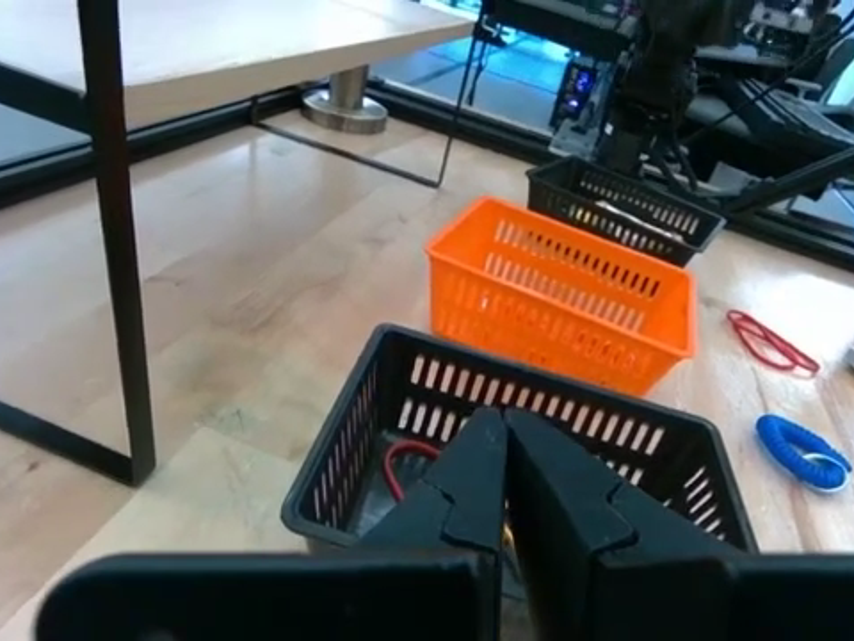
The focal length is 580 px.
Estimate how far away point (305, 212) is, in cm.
45.1
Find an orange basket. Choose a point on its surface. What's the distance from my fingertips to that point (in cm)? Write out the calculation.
Where the fingertips would meet: pixel (501, 427), depth ≈ 11.0 cm
Orange basket: pixel (536, 319), depth ≈ 31.3 cm
Ahead = object depth - fingertip depth = 31.3 - 11.0 = 20.3 cm
Right of the fingertips ≈ 3.8 cm
Down from the fingertips ≈ -2.3 cm
Total distance = √(ahead² + right² + down²) = √(20.3² + 3.8² + (-2.3)²) = 20.8 cm
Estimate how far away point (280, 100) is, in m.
0.617
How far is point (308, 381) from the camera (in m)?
0.297
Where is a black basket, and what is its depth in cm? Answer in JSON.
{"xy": [572, 203], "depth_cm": 47.1}
